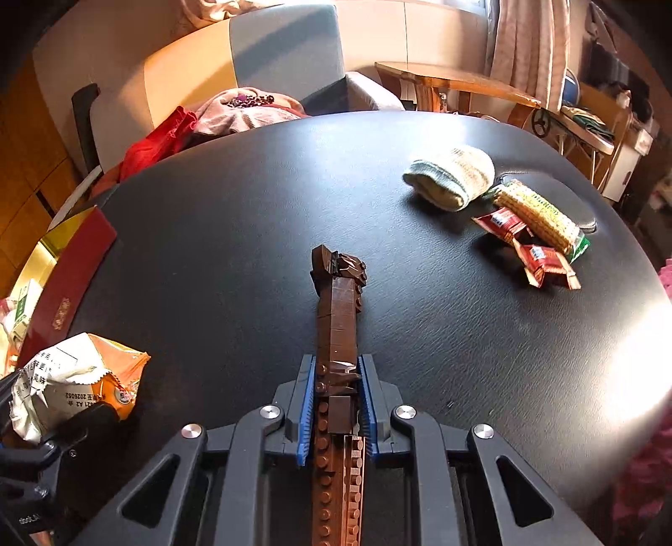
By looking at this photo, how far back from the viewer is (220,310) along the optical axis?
16.3 cm

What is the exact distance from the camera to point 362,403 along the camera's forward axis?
0.305 ft

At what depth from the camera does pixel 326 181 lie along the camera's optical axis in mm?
236

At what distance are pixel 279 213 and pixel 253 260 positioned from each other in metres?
0.054

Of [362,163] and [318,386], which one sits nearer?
[318,386]

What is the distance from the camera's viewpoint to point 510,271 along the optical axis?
0.515 feet

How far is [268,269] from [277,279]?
13 millimetres

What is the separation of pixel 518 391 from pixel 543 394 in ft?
0.067

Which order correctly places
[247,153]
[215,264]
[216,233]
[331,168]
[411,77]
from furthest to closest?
[411,77], [247,153], [331,168], [216,233], [215,264]

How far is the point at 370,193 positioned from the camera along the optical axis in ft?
0.712

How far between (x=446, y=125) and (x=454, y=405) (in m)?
0.400

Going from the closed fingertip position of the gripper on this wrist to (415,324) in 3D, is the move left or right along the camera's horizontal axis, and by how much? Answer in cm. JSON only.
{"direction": "right", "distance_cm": 4.5}

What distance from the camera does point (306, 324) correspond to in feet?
0.494

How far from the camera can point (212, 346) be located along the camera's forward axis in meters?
0.148

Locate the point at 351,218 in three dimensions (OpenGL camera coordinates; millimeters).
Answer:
(13, 60, -200)

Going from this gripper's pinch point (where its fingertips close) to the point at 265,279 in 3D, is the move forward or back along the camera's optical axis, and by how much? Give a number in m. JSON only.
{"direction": "forward", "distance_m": 0.044}

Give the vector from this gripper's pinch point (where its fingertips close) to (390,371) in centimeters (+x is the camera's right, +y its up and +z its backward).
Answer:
(2.8, -0.4, -0.1)

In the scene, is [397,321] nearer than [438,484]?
No

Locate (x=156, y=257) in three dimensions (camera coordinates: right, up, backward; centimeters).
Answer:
(-17.3, 3.5, -20.5)

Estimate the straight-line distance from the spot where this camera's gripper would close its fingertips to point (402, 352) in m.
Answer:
0.036

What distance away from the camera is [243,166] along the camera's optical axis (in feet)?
0.927

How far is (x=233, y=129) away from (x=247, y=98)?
0.214 metres

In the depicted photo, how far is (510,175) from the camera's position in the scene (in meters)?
0.234

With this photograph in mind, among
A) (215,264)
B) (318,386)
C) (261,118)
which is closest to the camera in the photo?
(318,386)

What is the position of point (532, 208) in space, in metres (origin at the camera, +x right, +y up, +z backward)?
(0.171, 0.074, -0.167)

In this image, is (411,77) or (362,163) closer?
(362,163)

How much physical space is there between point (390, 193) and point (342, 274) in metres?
0.120
